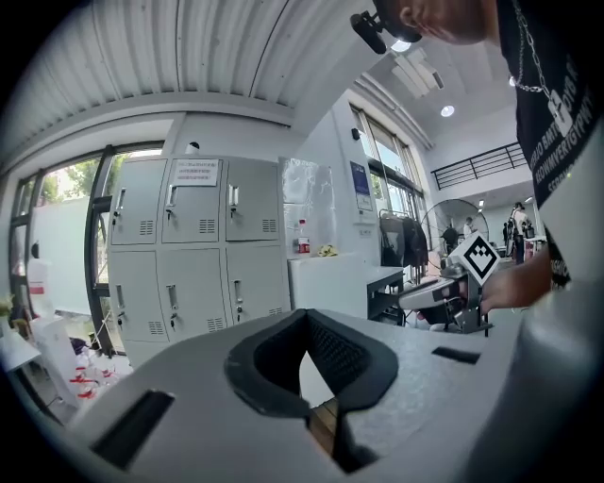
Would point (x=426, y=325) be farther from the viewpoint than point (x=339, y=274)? Yes
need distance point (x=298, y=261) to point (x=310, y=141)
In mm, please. 1507
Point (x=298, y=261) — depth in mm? 708
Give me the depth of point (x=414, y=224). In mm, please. 1701
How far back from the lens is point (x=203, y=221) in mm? 569
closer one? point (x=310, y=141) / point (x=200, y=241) point (x=200, y=241)
